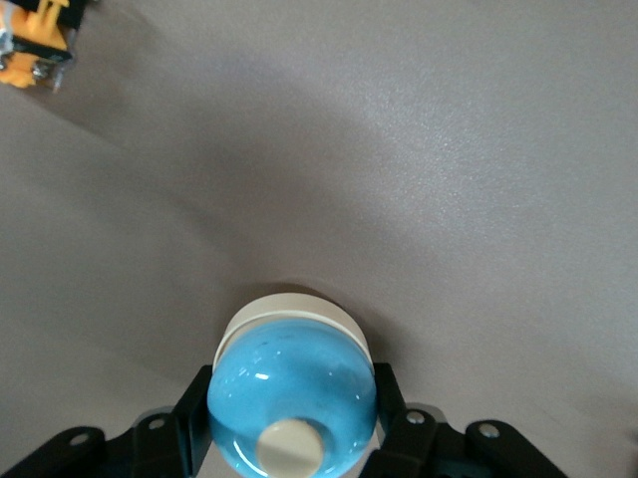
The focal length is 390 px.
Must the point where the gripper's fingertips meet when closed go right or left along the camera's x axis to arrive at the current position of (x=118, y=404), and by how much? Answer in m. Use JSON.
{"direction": "left", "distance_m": 0.074}

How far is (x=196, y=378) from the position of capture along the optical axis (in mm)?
142

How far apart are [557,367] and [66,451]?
0.573 feet

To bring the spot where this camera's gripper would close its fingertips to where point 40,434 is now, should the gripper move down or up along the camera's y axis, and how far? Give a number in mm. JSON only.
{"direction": "down", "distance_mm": 23}

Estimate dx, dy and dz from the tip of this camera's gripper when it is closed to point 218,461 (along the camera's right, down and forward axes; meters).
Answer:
(-0.034, 0.037, 0.003)

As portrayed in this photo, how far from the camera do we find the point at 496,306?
152 millimetres

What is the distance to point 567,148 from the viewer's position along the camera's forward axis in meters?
0.139

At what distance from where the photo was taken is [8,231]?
0.472 feet

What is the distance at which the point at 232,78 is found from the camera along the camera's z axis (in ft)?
0.436

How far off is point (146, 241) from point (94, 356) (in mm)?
54

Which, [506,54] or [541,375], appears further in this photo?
[541,375]

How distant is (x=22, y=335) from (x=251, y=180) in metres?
0.112

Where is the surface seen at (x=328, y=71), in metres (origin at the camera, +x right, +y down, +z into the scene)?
(0.003, -0.059, 0.133)

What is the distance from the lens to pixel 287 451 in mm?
113

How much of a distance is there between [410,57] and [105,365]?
0.167 meters

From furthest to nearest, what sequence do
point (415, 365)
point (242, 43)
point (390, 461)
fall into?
point (415, 365) > point (242, 43) > point (390, 461)

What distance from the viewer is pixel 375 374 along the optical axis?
5.59 inches

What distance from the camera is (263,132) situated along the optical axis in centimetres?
13.7

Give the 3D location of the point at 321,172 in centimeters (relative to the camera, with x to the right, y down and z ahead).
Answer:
(0.0, -2.5, 14.0)

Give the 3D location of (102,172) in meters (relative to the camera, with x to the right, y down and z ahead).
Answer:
(-0.080, -0.025, 0.139)

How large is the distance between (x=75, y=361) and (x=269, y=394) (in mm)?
94

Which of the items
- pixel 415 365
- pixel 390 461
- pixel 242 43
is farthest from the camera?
pixel 415 365

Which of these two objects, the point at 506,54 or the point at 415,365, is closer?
the point at 506,54

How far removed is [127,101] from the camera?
134 mm

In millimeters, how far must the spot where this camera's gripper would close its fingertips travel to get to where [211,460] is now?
52

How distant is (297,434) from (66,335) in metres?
0.105

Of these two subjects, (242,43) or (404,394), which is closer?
(242,43)
